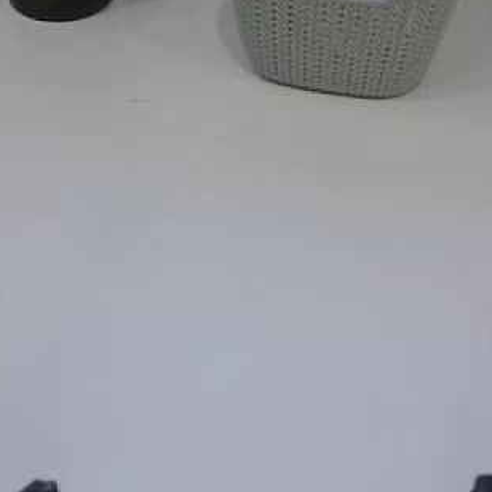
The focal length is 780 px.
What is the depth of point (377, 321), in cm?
41.4
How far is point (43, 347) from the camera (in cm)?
39.7
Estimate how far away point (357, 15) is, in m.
0.478
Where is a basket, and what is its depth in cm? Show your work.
Location: (349, 47)
Endpoints: (242, 40), (441, 40)
Span in the image = 441 − 242 = 199 px
Real span ≈ 13.1 cm
Distance from the camera = focal length × real span ÷ span in the image = 780 × 13.1 ÷ 199 = 51.3 cm
